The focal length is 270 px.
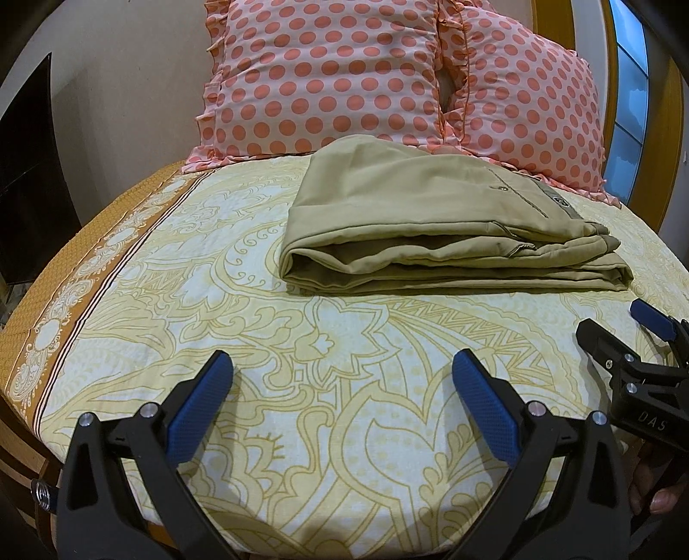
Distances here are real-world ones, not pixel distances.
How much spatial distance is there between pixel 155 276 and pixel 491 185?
1.113 ft

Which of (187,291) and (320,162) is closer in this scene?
(187,291)

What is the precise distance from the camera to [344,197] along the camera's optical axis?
0.220m

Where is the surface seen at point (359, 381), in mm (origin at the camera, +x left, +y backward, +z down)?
(-7, -112, 44)

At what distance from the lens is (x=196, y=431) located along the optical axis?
0.232ft

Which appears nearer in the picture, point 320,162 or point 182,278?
point 182,278

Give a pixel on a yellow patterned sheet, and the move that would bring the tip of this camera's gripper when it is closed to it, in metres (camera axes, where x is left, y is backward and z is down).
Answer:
(302, 431), offset (0.017, 0.036, 0.025)

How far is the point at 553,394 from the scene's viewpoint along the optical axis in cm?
9.5

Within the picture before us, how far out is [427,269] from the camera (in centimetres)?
15.1

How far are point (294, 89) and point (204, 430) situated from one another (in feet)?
1.511

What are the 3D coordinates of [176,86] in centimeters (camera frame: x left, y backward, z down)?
(39.1, -39.7, -45.9)

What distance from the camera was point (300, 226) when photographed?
0.157 m

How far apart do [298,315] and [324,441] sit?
0.227 feet

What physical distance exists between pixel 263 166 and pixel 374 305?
1.044ft

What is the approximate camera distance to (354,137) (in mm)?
293

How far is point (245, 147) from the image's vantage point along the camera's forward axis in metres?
0.399

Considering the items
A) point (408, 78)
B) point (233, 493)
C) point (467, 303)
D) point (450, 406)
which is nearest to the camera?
point (233, 493)

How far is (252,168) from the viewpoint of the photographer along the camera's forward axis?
35.9 centimetres
